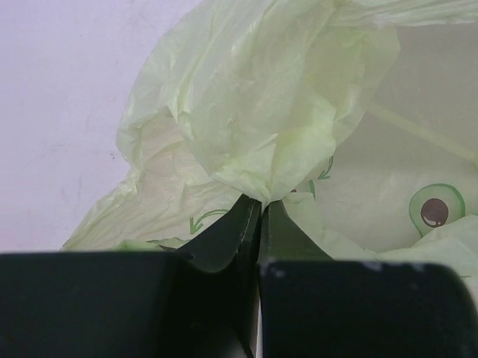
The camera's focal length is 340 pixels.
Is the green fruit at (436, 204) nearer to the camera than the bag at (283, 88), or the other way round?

Going with the bag.

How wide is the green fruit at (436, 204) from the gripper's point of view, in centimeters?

roughly 2.9 centimeters

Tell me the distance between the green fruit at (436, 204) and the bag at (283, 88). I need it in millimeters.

~185 millimeters

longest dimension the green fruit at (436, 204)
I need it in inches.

around 1.6 inches

